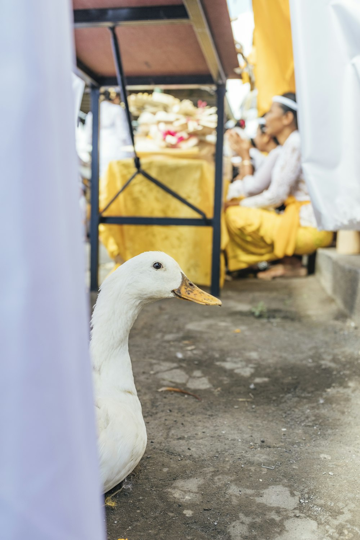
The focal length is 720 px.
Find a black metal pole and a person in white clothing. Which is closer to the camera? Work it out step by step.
Black metal pole: at (217, 194), depth ≈ 258.6 cm
Person in white clothing: at (261, 208), depth ≈ 316.6 cm
Compare the depths: 258.6 < 316.6
Closer to the camera: black metal pole
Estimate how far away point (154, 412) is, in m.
1.730
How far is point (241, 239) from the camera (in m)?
3.177
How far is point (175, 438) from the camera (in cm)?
163.8
